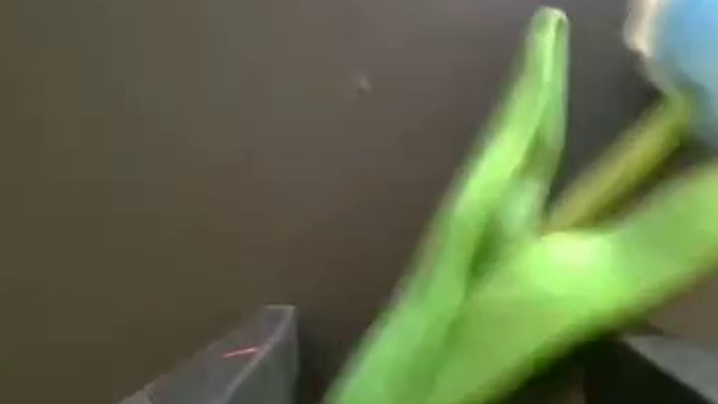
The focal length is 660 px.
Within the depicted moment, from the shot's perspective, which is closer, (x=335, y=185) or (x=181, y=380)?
(x=181, y=380)

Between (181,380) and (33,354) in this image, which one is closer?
(181,380)

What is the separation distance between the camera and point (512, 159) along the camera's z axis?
3.72 inches

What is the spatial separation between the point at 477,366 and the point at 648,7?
0.059 metres

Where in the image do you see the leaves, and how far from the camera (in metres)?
(392, 402), 0.090 metres

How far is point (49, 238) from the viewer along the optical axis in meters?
0.111

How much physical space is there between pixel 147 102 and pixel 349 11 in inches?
1.53

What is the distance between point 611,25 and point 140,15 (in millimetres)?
83

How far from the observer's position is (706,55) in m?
0.091

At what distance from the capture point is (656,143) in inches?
3.89

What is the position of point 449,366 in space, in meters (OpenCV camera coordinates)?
(0.013, 0.023, 0.090)

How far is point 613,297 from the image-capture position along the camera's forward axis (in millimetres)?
90

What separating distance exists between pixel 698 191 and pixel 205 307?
0.076 m

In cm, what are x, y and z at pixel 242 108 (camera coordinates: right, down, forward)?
(-2.0, -1.6, 11.4)

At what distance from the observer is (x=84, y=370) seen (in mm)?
105

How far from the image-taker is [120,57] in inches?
4.66

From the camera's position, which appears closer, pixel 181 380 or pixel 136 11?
pixel 181 380

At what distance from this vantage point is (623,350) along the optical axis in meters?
0.085
